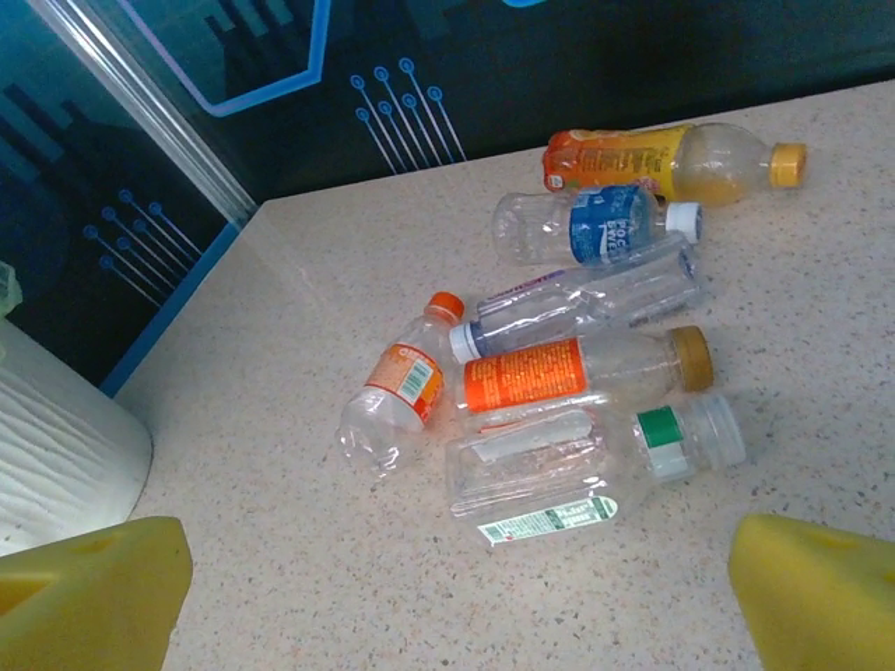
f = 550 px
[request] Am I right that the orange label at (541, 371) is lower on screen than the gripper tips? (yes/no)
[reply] no
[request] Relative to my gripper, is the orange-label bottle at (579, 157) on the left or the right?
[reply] right
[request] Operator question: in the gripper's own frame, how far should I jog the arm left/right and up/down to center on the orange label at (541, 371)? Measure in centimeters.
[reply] right: 5.4; down: 9.4
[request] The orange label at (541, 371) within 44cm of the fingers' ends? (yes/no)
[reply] yes
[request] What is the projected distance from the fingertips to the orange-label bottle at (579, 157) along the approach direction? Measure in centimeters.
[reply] 42.8
